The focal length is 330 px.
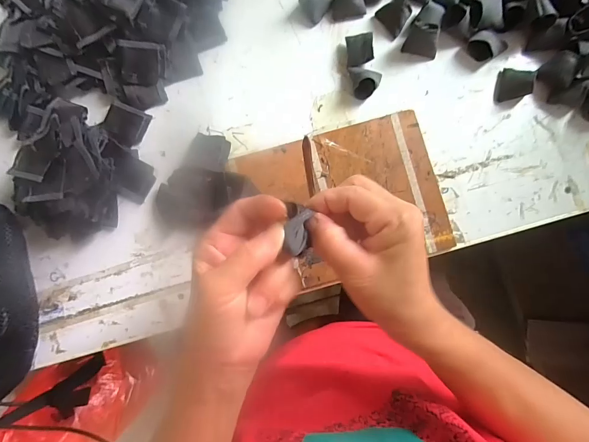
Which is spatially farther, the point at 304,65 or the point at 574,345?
the point at 574,345

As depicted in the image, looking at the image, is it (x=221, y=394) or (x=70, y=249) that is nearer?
(x=221, y=394)

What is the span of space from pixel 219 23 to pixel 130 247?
1.029 feet

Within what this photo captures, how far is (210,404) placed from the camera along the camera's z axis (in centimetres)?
21.1

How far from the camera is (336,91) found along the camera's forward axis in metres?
0.424

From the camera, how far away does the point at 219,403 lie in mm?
215

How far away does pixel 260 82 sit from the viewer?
0.434 m

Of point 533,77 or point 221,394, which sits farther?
point 533,77

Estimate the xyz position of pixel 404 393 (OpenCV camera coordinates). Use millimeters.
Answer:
(83, 131, 248)

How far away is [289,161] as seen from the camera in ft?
1.324

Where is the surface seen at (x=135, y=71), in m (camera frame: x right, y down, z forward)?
(-0.205, -0.191, 0.419)

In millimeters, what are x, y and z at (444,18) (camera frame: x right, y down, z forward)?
(190, -255, 412)

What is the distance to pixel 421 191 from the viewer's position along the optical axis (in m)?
0.394

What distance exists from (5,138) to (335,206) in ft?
1.592

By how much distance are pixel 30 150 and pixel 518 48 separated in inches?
24.00

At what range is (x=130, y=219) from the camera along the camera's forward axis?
41.9 cm

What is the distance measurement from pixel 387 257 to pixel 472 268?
1.036m

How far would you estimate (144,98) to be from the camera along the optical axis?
0.428 meters

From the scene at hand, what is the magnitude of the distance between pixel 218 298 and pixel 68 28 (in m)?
0.431

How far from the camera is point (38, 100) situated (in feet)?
1.376

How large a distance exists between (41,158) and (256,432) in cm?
37.5

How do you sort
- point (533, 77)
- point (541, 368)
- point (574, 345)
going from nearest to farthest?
point (533, 77), point (574, 345), point (541, 368)

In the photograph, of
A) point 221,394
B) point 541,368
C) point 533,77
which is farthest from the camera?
point 541,368
